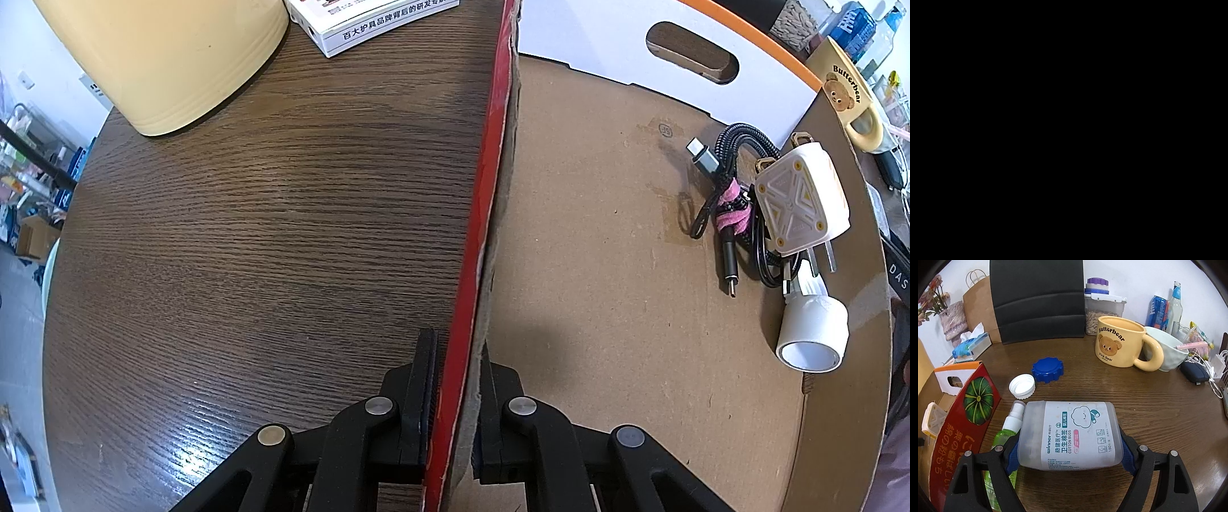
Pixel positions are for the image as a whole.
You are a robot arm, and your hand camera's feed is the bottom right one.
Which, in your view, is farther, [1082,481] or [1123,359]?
[1123,359]

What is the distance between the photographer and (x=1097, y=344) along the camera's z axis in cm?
21.1

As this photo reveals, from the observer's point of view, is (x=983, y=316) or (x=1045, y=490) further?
(x=983, y=316)

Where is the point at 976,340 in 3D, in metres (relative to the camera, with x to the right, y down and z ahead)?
(-0.289, -0.156, 0.254)

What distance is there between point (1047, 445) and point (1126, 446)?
58 millimetres

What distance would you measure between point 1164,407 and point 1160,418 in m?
0.025

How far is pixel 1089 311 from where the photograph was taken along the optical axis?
254mm

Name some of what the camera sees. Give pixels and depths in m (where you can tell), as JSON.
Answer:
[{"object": "white cap", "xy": [1022, 386], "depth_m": 0.159}, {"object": "green spray bottle", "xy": [1006, 434], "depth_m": 0.099}, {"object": "pale bowl", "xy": [1170, 352], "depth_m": 0.151}, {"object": "blue lid", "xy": [1047, 370], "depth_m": 0.179}, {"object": "red box", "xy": [964, 424]}, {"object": "seed jar", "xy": [1102, 312], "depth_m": 0.249}]

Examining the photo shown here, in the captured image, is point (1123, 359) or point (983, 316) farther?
point (983, 316)

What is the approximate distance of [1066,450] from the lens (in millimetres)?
76

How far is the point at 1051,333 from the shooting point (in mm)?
289

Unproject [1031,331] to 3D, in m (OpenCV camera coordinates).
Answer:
(-0.107, -0.162, 0.284)

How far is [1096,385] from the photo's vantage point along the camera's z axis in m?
0.179

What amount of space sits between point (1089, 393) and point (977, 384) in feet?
0.494

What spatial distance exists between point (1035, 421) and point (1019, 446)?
24 millimetres

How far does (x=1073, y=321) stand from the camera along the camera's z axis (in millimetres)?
263

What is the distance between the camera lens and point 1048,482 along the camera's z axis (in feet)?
0.303

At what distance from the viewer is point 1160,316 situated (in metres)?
0.251
